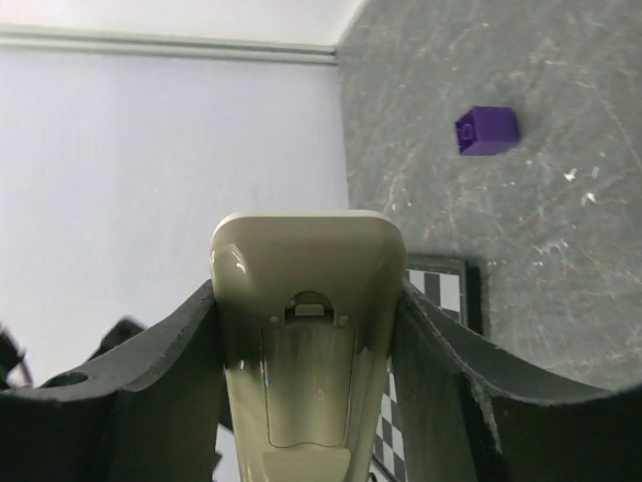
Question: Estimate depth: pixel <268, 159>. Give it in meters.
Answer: 0.889 meters

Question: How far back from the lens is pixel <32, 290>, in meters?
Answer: 0.762 meters

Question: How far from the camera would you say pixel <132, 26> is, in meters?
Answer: 0.797 meters

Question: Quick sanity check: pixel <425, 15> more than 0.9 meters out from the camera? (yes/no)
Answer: no

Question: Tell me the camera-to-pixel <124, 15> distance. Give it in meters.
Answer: 0.762 meters

